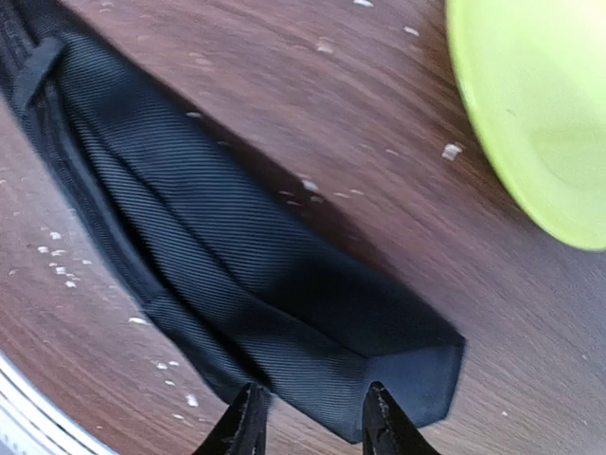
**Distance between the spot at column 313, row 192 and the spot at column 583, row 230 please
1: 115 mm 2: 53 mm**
1: 115 mm

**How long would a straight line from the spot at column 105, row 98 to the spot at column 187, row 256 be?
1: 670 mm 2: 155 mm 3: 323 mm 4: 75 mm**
4: 75 mm

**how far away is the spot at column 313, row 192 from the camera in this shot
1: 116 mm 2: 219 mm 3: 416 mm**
1: 116 mm

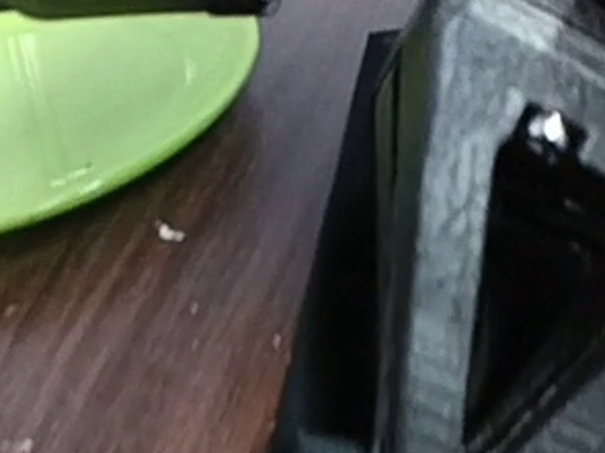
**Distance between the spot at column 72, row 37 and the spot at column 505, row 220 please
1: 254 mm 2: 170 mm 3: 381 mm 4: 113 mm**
2: 170 mm

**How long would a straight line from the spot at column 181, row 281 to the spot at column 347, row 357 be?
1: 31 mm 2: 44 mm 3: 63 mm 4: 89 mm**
2: 44 mm

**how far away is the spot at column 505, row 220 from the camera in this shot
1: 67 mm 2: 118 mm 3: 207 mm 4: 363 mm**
2: 118 mm

